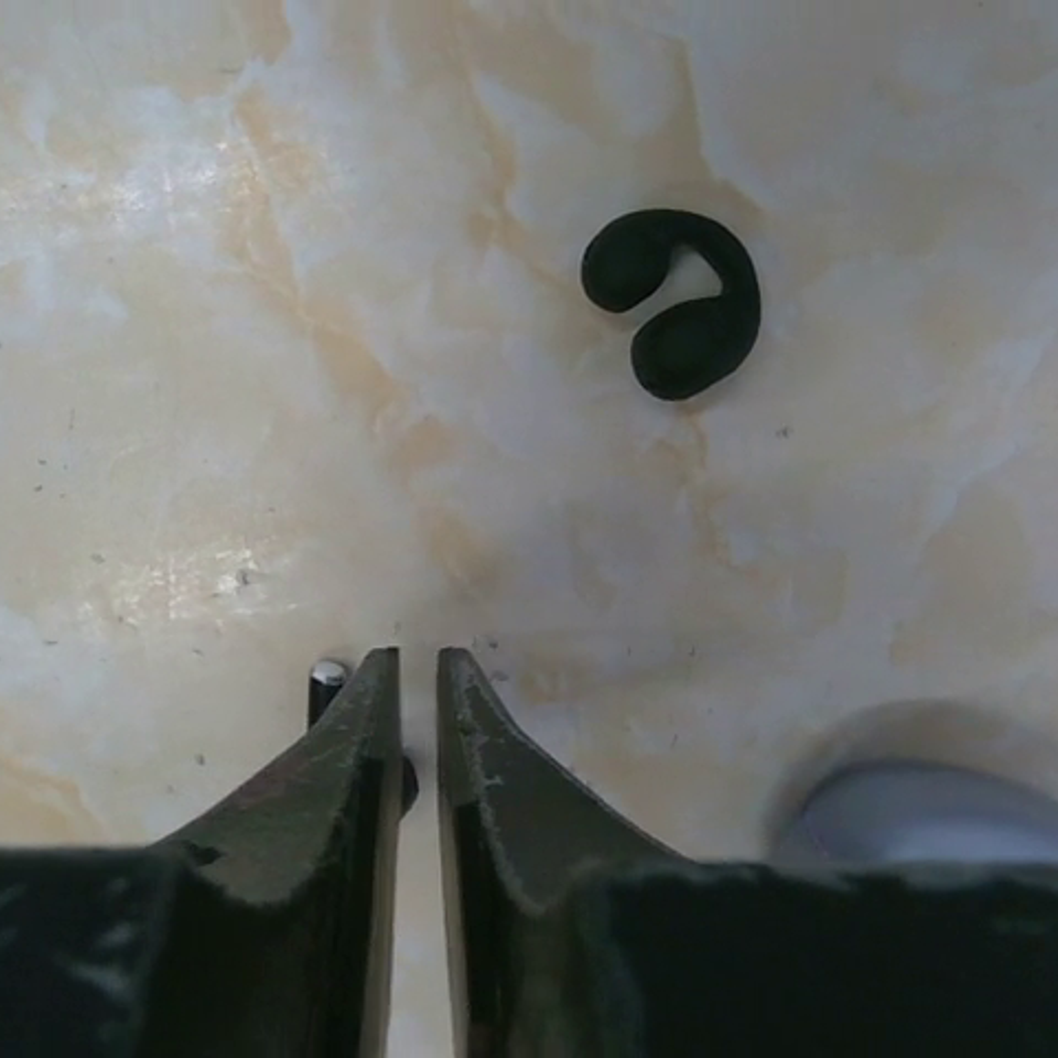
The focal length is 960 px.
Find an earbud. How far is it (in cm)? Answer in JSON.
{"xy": [695, 340], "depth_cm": 13.2}
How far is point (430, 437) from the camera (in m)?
0.15
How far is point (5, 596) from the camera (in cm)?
15.7
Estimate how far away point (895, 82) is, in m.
0.13
